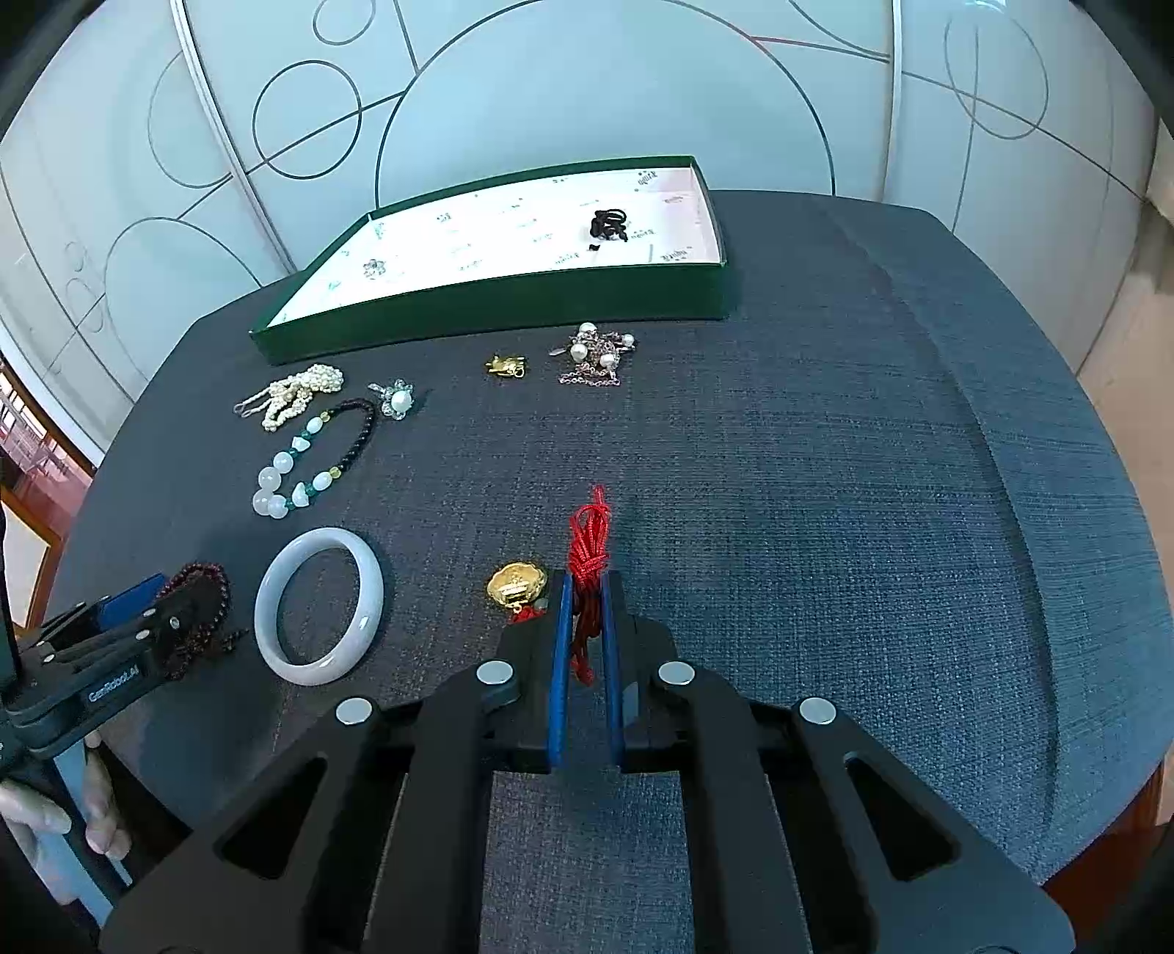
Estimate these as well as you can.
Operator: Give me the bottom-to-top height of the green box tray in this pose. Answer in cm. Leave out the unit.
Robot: 3.1
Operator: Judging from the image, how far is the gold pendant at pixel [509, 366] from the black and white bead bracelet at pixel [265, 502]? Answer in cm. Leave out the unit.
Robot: 14.8
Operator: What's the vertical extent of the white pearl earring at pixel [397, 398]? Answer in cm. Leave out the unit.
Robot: 1.5
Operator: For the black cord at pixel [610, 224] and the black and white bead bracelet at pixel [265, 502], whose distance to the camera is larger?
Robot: black cord
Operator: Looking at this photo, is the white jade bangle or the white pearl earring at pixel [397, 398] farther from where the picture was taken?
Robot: white pearl earring
